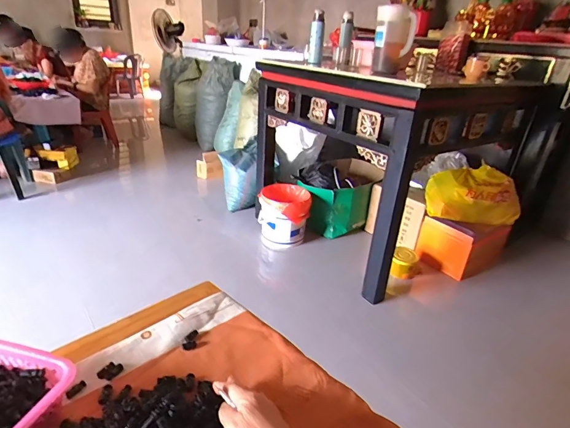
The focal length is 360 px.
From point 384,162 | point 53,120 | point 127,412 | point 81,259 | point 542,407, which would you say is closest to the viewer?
point 127,412

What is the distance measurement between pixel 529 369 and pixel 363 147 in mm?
1283

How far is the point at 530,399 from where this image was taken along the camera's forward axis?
163.5 cm

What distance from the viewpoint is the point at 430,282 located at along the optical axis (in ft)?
6.040

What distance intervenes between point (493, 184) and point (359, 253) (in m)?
0.730

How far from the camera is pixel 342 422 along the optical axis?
1.681 feet

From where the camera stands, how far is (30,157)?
237.1 centimetres

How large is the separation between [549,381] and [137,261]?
2.070 meters

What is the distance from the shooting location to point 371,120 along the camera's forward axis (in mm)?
1315

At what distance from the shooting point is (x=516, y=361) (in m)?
1.662

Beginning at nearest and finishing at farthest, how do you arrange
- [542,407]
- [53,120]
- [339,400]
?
[339,400], [542,407], [53,120]

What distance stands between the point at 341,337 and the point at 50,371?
131.5 cm

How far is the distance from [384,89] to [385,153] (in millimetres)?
222

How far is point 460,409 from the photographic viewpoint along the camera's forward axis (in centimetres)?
173.1

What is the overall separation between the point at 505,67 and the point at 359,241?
3.655 feet

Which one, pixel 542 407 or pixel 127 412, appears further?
pixel 542 407

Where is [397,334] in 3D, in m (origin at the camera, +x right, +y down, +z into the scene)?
(0.587, 0.629, 1.878)

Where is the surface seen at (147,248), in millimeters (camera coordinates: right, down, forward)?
(-794, 201, 2074)

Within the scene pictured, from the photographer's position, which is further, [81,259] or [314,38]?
[81,259]

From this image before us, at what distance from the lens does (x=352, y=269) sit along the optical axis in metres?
1.904

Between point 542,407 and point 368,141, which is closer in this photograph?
point 368,141

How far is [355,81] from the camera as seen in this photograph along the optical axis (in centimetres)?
132.6

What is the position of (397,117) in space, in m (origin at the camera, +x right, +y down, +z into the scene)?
(0.386, -0.332, 1.229)
